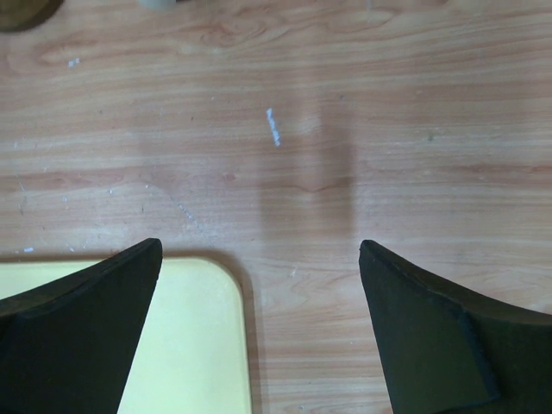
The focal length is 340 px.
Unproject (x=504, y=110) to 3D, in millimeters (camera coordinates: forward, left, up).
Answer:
(219, -153, 62)

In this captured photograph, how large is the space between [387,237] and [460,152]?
0.07 meters

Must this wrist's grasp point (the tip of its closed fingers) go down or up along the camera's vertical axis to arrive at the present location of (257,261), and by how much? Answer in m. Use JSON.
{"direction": "down", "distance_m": 0.023}

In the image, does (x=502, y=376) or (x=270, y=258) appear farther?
(x=270, y=258)

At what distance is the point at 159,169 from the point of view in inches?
9.80

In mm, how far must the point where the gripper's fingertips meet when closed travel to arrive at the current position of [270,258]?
101

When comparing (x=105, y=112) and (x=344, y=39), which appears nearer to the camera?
(x=344, y=39)

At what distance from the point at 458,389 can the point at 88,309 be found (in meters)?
0.09

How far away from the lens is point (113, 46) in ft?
0.79

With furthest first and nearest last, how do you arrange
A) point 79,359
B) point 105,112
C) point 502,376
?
1. point 105,112
2. point 79,359
3. point 502,376

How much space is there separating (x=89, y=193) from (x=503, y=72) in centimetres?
30.5

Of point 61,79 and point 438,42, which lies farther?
point 61,79

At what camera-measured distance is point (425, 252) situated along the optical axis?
235 mm

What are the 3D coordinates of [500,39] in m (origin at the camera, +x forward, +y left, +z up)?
(0.214, -0.146, 0.107)

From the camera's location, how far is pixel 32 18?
0.771ft

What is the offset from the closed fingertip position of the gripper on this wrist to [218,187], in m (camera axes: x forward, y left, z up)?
(0.097, 0.034, 0.032)

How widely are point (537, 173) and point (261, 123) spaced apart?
18.9 cm

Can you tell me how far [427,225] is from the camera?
0.23 meters

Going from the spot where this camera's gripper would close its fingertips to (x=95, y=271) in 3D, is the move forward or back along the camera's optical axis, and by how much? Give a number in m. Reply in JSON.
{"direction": "back", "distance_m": 0.046}

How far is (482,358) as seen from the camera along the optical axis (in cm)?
6.4

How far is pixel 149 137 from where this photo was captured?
0.25 meters

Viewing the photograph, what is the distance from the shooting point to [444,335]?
0.08 metres

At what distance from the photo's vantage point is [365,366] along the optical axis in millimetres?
250

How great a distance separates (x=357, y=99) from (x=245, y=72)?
0.262 feet

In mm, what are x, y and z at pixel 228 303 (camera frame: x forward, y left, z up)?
(251, 33, -74)

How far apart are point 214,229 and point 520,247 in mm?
215

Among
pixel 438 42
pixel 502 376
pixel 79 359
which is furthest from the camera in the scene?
pixel 438 42
